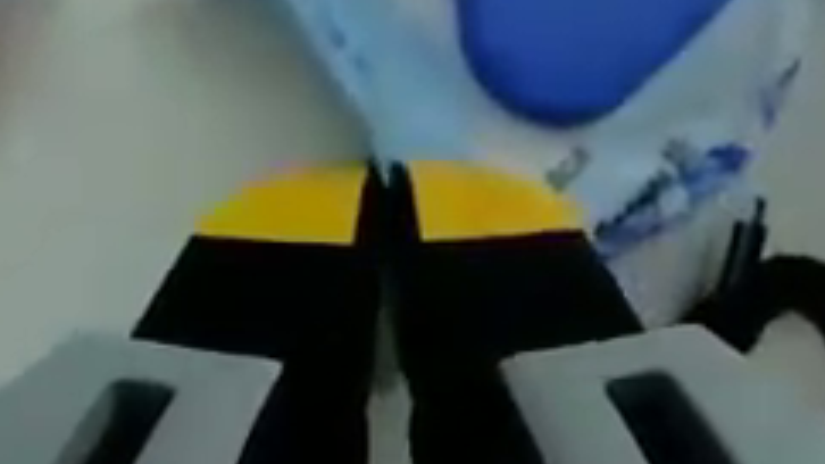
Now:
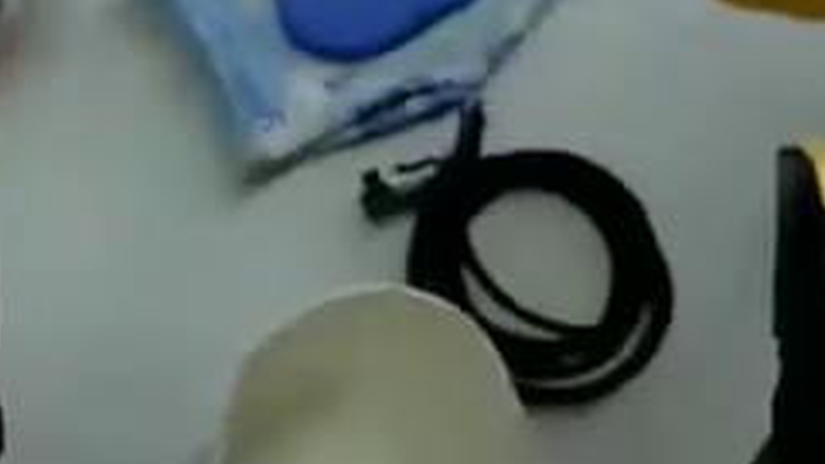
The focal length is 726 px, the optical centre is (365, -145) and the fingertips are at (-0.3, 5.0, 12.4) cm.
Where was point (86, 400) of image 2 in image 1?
out of view
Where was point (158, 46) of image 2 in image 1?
[240, 87]
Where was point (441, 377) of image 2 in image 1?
out of view
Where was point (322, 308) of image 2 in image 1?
out of view
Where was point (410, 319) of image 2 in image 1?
out of view
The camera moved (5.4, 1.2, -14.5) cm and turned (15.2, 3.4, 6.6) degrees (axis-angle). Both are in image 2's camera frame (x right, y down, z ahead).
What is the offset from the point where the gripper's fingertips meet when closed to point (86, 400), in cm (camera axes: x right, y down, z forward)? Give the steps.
Match in image 1: out of view, so can't triangulate
Estimated depth: about 16.2 cm
Right of the camera: about -8.5 cm
Down from the camera: about 16.6 cm
Offset = (right, down, depth) - fingertips = (-8.5, 16.6, 16.2) - (-0.3, 5.0, 12.4) = (-8.2, 11.6, 3.8) cm
Between the fingers? no
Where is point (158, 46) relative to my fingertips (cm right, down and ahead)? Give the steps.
Match in image 1: (240, 87)
Lens distortion: small
Corrected for the turn = (240, 87) rotated by (-15.2, -3.4, -6.6) degrees = (218, 348)
Shift in y = 348 - 46 = 302 px
Pixels from centre = 348 - (-145) = 493 px
Depth = (focal length * move down - pixels from centre * move ahead) / shift = (726 * 1.2 - 493 * (-14.5)) / 302 = (871.2 - (-7148.5)) / 302 = 8019.7 / 302 = 26.6 cm
Right of the camera: about -8.0 cm
Down from the camera: about 7.4 cm
Offset = (right, down, depth) - fingertips = (-8.0, 7.4, 26.6) - (-0.3, 5.0, 12.4) = (-7.7, 2.4, 14.2) cm
Between the fingers? no
